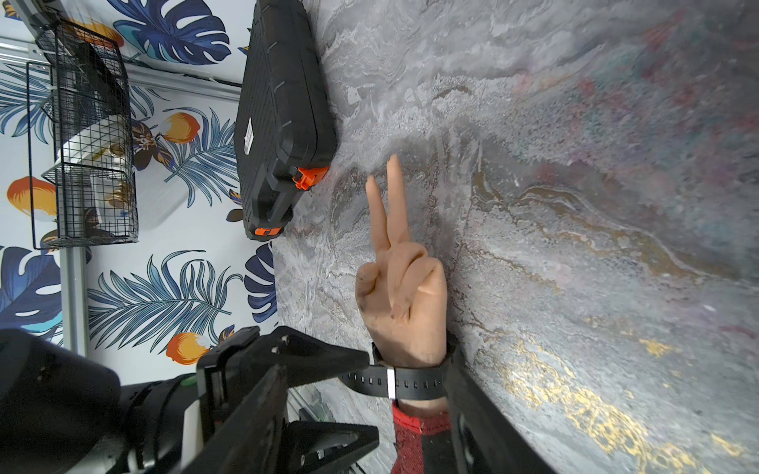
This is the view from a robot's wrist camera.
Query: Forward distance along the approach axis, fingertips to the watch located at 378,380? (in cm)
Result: About 7.0 centimetres.
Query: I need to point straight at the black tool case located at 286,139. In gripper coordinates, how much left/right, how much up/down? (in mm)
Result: Left: 109 millimetres and up: 35 millimetres.
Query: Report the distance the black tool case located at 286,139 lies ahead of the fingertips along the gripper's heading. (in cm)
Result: About 29.5 centimetres.
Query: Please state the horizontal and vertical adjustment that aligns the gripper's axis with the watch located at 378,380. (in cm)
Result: Right: 0.6 centimetres and down: 9.6 centimetres.
